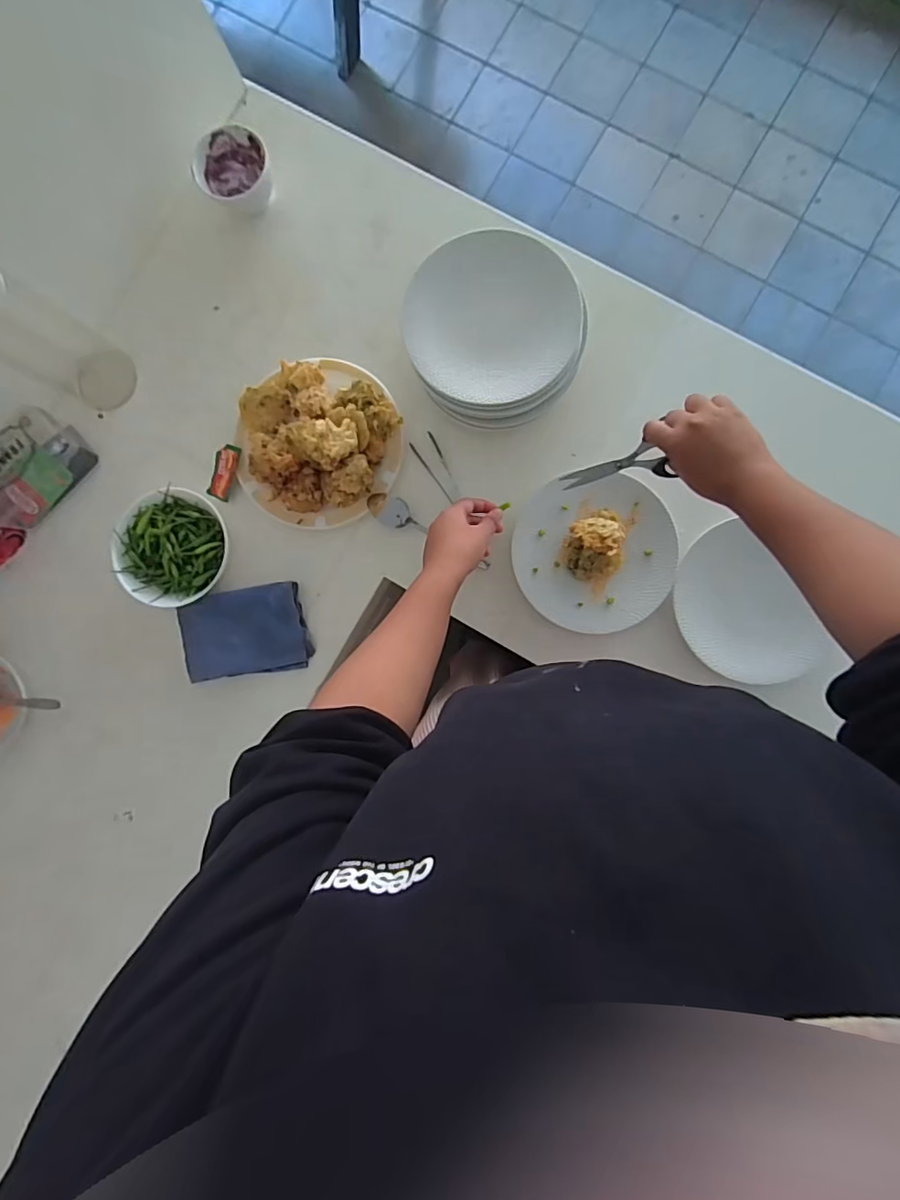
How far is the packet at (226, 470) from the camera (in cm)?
68.8
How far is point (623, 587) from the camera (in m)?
0.621
